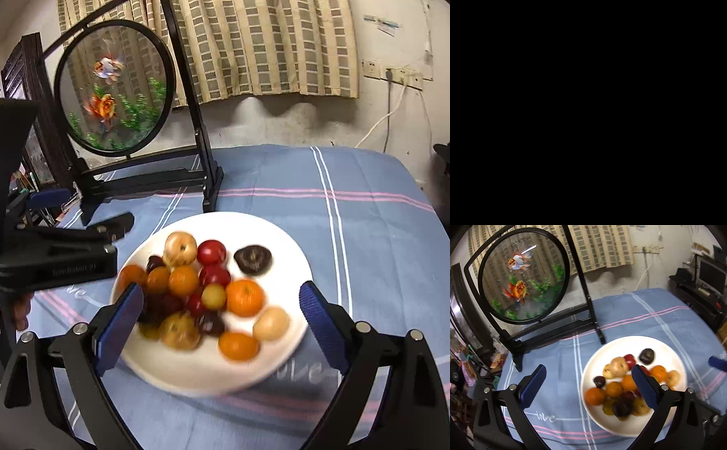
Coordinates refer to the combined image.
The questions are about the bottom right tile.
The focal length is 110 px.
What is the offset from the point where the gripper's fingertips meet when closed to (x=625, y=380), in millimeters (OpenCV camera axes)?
(76, 58, 62)

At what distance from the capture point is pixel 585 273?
81.8cm

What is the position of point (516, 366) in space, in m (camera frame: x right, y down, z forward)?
(-0.281, 0.122, 0.332)

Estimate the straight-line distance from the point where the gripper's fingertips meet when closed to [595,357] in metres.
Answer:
0.145

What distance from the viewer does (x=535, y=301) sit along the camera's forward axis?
0.902ft

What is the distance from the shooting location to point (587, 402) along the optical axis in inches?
7.39

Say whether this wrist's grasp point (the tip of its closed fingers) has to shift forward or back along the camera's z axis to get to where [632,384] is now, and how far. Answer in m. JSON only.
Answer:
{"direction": "forward", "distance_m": 0.052}

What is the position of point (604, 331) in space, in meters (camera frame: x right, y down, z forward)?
(0.055, -0.013, 0.368)

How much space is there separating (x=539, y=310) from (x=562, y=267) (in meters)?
0.146

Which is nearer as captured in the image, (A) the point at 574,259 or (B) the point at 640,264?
(A) the point at 574,259

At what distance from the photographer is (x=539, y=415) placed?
20.6 cm

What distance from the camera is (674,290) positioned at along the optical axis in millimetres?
949

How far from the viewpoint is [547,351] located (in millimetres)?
371

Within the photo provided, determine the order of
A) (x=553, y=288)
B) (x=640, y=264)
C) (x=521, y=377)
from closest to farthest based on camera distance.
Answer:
(x=553, y=288) < (x=521, y=377) < (x=640, y=264)

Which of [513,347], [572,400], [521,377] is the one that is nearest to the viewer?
[572,400]

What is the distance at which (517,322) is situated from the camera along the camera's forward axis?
0.298 metres

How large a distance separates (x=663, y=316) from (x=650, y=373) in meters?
0.242

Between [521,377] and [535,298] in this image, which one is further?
[521,377]

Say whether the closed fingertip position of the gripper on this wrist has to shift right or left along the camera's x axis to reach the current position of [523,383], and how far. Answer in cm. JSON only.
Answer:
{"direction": "left", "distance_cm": 5.5}

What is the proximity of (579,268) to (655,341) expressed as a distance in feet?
0.933

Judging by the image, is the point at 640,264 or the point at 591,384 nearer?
the point at 591,384

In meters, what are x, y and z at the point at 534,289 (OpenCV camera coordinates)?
(-0.152, -0.127, 0.252)

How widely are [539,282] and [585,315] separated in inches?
10.22

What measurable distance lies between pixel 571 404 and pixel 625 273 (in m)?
1.044

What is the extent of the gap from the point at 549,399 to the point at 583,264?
843 mm

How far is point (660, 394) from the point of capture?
5.9 cm

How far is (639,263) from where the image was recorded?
2.497 ft
